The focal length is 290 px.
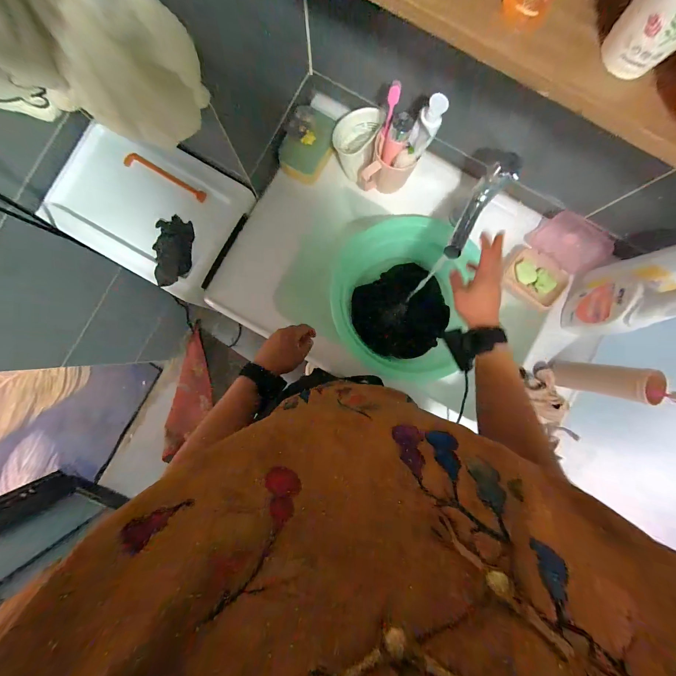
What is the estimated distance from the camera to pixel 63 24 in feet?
0.839

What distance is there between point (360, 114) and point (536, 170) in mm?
353

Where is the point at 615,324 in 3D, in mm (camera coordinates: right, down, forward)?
(476, -22, 493)

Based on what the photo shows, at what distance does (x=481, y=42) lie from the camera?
0.288 m

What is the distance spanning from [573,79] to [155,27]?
0.408 m

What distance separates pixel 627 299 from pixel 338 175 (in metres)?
0.560

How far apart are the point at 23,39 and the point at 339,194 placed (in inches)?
17.61

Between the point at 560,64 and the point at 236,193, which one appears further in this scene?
the point at 236,193

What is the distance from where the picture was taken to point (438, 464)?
18.7cm

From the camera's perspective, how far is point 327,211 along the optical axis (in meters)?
0.616

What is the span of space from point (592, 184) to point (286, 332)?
60.0 centimetres

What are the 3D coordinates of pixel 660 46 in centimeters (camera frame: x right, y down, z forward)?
(27.4, -24.7, 24.4)

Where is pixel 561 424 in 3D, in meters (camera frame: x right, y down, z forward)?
(0.459, 0.177, 0.589)

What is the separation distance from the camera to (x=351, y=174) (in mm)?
584

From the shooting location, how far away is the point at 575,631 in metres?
0.124

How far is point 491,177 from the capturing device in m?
0.476

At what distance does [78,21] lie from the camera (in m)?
0.254

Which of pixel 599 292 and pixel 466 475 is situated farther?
pixel 599 292

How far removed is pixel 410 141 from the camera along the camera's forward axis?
504 millimetres

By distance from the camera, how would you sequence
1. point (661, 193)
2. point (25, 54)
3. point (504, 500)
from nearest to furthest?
point (504, 500) → point (25, 54) → point (661, 193)

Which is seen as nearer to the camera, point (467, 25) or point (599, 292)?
point (467, 25)

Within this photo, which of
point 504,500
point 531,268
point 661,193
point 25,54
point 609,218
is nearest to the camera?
point 504,500

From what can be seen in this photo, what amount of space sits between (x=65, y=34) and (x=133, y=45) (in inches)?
2.22
